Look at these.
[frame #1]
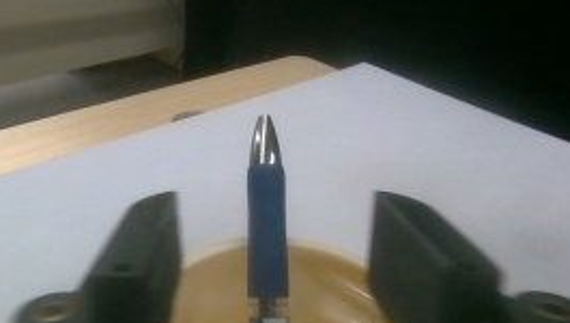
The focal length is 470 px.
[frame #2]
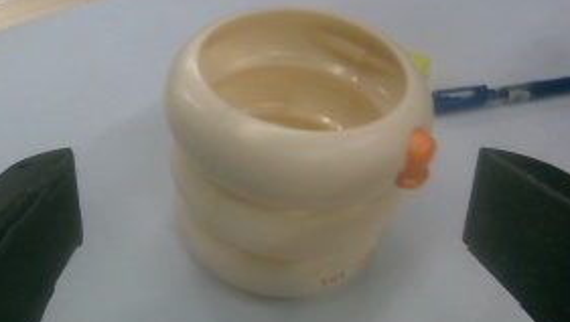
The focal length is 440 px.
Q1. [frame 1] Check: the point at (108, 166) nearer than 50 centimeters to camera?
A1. yes

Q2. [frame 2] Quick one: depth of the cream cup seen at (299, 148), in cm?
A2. approximately 13.7 centimeters

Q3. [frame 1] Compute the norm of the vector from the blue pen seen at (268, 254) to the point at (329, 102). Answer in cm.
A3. approximately 36.8 centimeters

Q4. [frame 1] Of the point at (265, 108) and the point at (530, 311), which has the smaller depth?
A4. the point at (530, 311)

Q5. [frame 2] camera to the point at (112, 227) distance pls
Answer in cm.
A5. approximately 21.7 centimeters

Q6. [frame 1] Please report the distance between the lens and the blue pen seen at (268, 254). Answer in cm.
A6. approximately 13.0 centimeters

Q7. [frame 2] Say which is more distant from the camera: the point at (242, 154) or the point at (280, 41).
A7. the point at (280, 41)

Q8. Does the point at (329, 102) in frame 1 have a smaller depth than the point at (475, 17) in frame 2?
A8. no

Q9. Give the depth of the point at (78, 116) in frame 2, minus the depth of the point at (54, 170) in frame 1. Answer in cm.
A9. -5.0 centimeters

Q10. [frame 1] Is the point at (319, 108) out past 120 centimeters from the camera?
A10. no

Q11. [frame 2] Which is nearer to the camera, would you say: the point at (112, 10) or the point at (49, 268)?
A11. the point at (49, 268)

